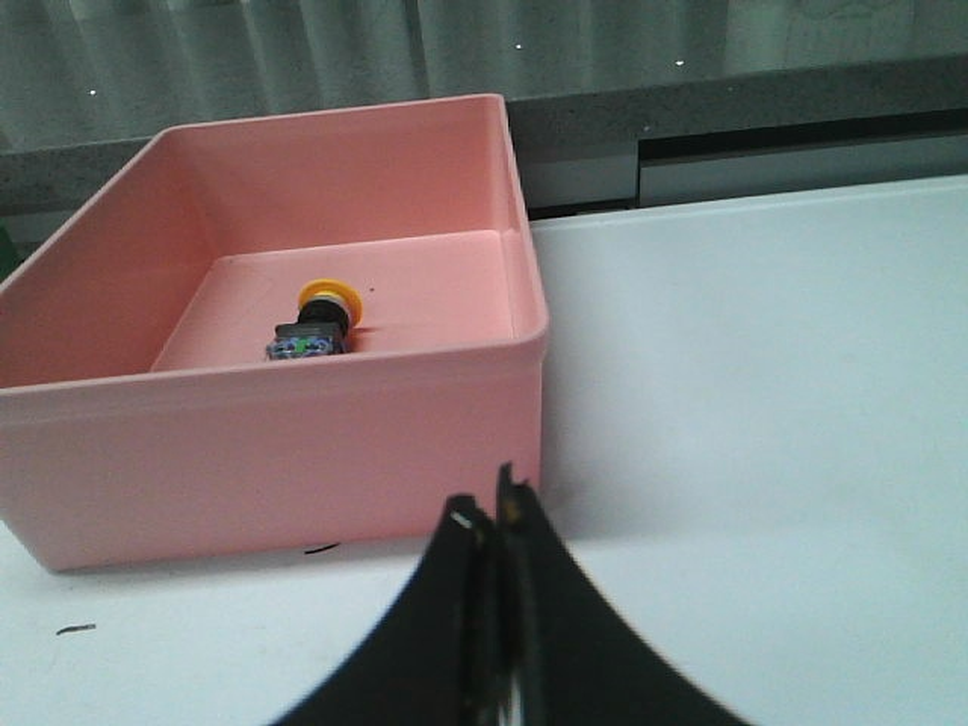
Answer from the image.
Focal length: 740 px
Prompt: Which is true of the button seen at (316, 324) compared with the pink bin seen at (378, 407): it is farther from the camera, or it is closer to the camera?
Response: farther

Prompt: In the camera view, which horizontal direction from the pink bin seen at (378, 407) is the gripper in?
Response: right

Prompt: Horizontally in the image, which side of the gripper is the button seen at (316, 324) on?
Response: left

